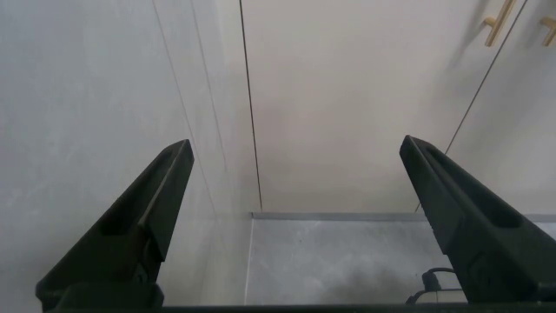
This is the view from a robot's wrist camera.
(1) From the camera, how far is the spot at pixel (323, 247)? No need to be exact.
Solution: 31 in
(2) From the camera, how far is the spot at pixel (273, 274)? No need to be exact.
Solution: 29 in
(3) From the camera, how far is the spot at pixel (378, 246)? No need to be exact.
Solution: 31 in
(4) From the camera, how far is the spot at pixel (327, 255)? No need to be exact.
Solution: 30 in
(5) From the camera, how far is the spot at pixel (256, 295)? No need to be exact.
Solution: 28 in
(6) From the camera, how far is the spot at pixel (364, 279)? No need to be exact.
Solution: 29 in
